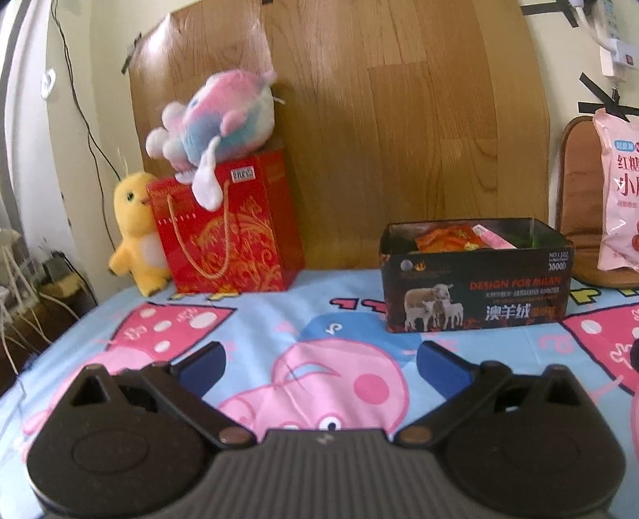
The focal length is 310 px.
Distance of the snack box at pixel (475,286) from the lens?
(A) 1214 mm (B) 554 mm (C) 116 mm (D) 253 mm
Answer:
D
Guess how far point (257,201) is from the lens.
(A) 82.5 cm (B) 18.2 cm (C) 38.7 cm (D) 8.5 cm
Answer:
C
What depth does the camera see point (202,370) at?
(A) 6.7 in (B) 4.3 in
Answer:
B
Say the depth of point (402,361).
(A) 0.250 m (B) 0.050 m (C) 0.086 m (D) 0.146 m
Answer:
A
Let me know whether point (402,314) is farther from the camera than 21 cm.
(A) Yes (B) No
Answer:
A
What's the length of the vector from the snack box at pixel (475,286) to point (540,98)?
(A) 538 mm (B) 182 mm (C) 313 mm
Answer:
C
